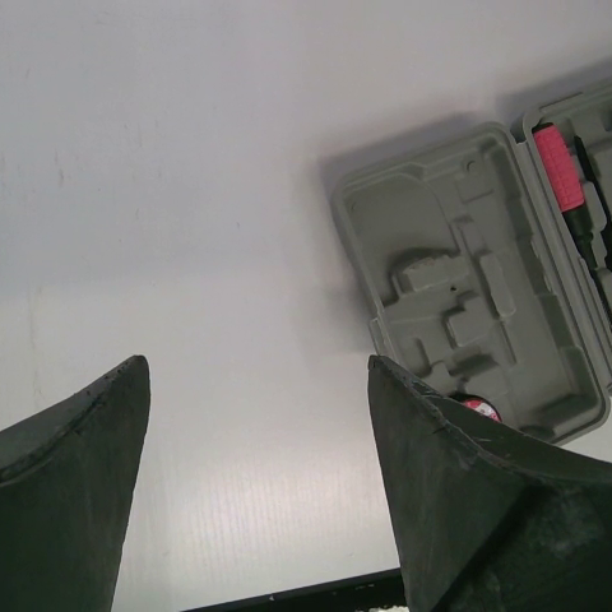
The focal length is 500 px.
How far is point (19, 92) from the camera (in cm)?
28.3
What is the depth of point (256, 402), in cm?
30.0
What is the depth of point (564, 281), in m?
0.306
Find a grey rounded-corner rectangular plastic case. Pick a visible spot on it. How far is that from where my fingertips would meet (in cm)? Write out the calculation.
Where the fingertips would meet: at (257, 369), depth ~ 14.9 cm
Grey rounded-corner rectangular plastic case: at (483, 298), depth ~ 31.0 cm
Ahead = object depth - fingertip depth = 31.0 - 14.9 = 16.1 cm
Right of the fingertips ~ 13.9 cm
Down from the fingertips ~ -2.4 cm
Straight-line distance = sqrt(ahead**2 + right**2 + down**2) = sqrt(16.1**2 + 13.9**2 + (-2.4)**2) = 21.4 cm
